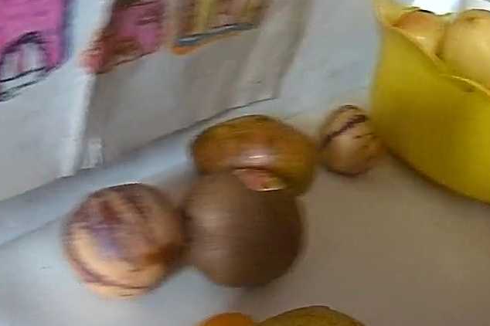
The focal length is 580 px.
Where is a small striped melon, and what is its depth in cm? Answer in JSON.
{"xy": [348, 130], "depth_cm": 37.4}
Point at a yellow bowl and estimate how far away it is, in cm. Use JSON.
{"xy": [466, 140], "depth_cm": 37.8}
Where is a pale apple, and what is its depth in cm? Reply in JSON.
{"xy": [481, 51], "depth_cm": 32.8}
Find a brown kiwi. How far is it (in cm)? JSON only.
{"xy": [242, 232], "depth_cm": 24.8}
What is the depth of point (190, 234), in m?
0.25
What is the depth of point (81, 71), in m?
0.21
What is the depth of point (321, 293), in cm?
29.4
